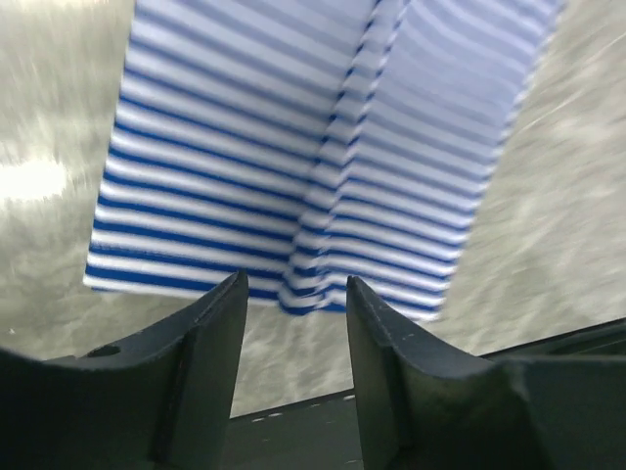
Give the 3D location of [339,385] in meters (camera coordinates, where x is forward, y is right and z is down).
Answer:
(0.250, 0.019, 0.097)

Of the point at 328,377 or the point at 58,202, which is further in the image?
the point at 328,377

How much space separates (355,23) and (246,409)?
0.213m

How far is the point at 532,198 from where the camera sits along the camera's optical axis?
0.251 meters

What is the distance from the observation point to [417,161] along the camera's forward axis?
8.04 inches

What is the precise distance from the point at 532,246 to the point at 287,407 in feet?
0.662

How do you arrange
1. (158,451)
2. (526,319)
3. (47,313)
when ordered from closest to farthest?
1. (158,451)
2. (47,313)
3. (526,319)

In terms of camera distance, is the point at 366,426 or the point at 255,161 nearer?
the point at 366,426

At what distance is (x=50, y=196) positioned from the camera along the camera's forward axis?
14.6 cm

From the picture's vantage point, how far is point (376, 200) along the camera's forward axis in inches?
8.02

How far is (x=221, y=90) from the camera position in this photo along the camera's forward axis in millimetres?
154

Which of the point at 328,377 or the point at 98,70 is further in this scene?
the point at 328,377

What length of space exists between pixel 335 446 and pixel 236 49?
0.254 meters

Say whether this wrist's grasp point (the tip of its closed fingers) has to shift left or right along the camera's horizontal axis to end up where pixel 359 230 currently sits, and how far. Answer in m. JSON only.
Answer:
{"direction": "right", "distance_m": 0.032}

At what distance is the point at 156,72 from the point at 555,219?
0.267 metres

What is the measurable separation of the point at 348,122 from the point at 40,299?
15.5 cm

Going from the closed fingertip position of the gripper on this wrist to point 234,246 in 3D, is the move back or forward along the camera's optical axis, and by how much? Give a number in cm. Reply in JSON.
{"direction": "forward", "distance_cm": 3.4}

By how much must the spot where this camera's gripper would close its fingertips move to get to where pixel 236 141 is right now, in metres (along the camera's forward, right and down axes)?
(0.015, -0.027, -0.059)

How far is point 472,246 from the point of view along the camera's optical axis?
0.246 metres

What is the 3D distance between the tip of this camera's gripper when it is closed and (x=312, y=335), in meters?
0.085

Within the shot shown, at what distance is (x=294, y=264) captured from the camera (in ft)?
0.655

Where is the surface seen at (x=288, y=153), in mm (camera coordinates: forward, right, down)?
(175, -11, -38)

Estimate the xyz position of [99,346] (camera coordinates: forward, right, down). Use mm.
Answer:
(177, -99, 51)

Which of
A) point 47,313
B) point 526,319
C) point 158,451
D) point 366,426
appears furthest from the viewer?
point 526,319

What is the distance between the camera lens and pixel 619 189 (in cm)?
28.4

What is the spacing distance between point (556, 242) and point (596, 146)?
0.230 ft

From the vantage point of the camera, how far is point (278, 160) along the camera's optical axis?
17.5 cm
